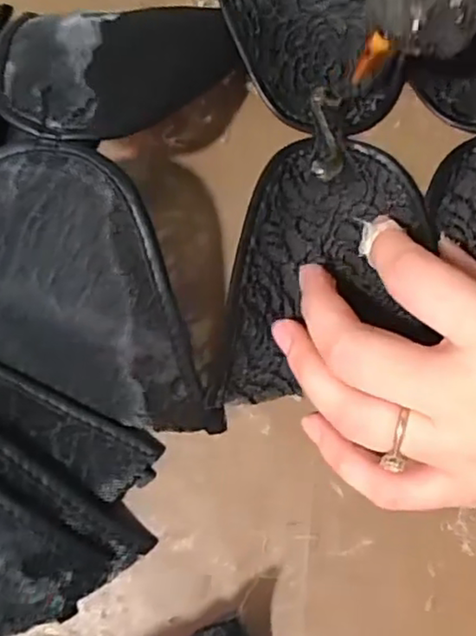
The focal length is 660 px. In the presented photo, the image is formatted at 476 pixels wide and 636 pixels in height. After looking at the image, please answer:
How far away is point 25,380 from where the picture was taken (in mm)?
249

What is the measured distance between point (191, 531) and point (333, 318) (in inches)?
3.69

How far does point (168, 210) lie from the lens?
10.78 inches

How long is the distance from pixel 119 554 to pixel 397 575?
97 millimetres

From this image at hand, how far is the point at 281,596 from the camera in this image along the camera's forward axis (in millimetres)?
236

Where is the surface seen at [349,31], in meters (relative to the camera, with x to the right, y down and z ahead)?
(0.047, -0.121, 0.269)

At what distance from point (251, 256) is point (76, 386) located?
0.079m

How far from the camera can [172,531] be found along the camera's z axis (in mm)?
245

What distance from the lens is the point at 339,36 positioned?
0.885ft

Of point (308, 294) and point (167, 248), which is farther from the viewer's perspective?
point (167, 248)

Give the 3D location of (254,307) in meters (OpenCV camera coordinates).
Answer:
(0.008, -0.004, 0.256)

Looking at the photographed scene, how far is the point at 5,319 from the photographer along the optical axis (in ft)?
0.795

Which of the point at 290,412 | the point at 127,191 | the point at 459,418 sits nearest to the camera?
the point at 459,418

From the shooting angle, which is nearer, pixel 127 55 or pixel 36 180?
pixel 36 180

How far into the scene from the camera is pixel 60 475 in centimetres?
23.9

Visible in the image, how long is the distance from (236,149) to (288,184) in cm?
2.7

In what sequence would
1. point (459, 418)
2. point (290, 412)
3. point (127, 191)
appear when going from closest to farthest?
1. point (459, 418)
2. point (127, 191)
3. point (290, 412)

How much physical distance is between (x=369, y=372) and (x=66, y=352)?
4.21 inches

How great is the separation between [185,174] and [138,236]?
0.059m

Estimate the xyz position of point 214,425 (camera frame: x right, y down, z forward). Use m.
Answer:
(-0.007, 0.039, 0.250)

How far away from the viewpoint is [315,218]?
263mm

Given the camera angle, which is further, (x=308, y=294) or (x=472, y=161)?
(x=472, y=161)

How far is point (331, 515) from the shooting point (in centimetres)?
24.0
